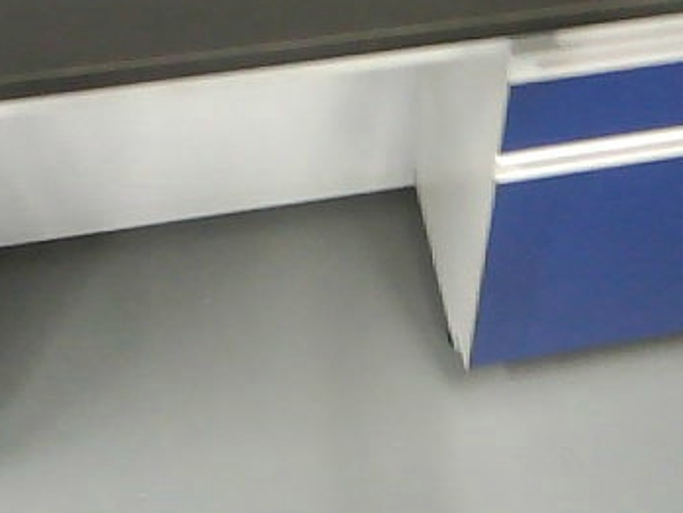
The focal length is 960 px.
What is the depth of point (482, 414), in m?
1.336
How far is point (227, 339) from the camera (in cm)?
141.4
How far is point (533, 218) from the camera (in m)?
0.994
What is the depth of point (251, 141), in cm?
137.9
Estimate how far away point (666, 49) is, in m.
0.838
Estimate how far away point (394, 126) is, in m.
1.407
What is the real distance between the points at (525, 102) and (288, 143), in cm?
60.8
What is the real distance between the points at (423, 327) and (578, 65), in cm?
69.5
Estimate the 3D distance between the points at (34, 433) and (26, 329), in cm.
17.1
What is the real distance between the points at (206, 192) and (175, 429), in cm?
33.9
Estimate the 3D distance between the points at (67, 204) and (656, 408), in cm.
89.8
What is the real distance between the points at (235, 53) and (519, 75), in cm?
25.1
